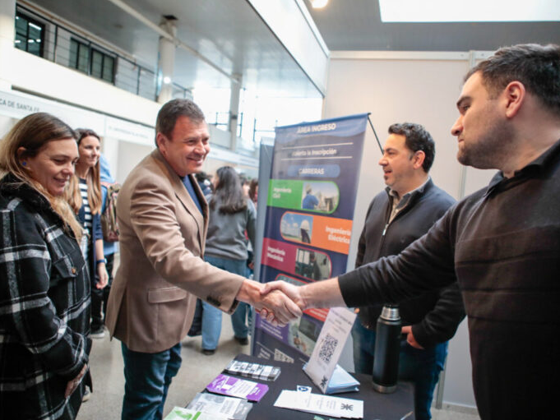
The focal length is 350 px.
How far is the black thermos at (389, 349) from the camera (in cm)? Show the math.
Opposite edges: (390, 305), (384, 393)
Physical span parallel to the image plane ≈ 32.2 cm
Span in the image = √((390 − 384)² + (393 − 305)²) = 88 px
Depth = focal length × physical span ÷ span in the image = 350 × 32.2 ÷ 88 = 128.1 cm
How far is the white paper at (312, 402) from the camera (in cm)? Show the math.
Opposite edges: (277, 398), (363, 411)
Physical span parallel to the image plane ≈ 29.3 cm
Span in the image = √((363 − 277)² + (411 − 398)²) = 87 px
Depth = focal length × physical span ÷ span in the image = 350 × 29.3 ÷ 87 = 117.9 cm
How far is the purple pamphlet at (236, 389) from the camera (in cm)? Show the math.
Opposite edges: (210, 382), (266, 393)
Physical span parallel to the image plane ≈ 19.9 cm
Span in the image = √((266 − 210)² + (393 − 382)²) = 57 px
Depth = focal length × physical span ÷ span in the image = 350 × 19.9 ÷ 57 = 122.2 cm
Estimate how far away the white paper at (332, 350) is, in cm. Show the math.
Opposite edges: (345, 307), (314, 384)
Physical span parallel to the image plane ≈ 30.6 cm
Span in the image = √((345 − 314)² + (384 − 307)²) = 83 px
Depth = focal length × physical span ÷ span in the image = 350 × 30.6 ÷ 83 = 129.0 cm
